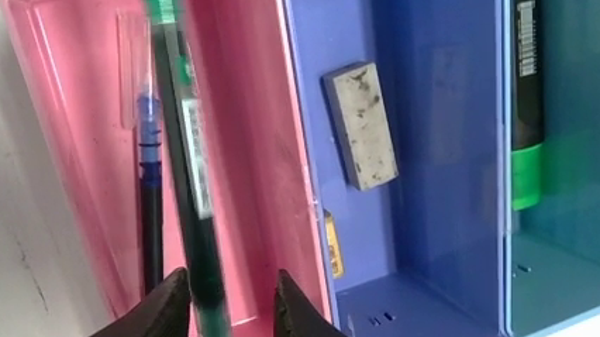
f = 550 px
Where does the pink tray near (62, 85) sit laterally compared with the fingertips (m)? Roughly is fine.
0.07 metres to the left
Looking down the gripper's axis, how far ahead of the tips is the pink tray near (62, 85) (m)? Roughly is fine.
0.09 metres
